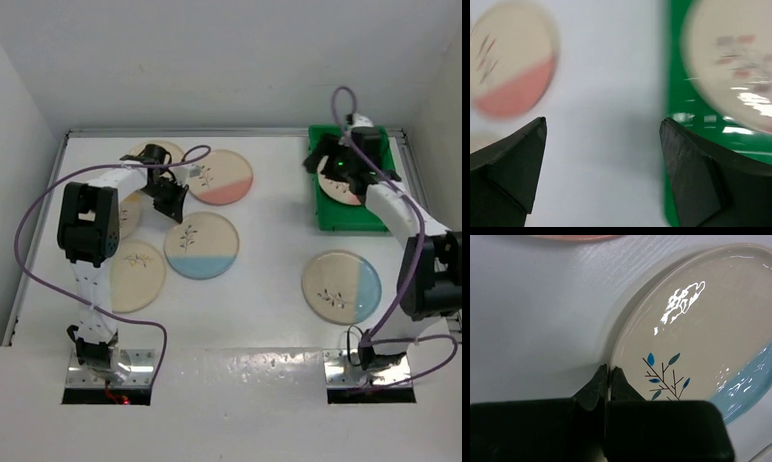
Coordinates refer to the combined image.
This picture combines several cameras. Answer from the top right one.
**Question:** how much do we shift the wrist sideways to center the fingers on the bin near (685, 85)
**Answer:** 99 mm right

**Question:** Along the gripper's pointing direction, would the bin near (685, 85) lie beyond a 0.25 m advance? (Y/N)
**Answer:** N

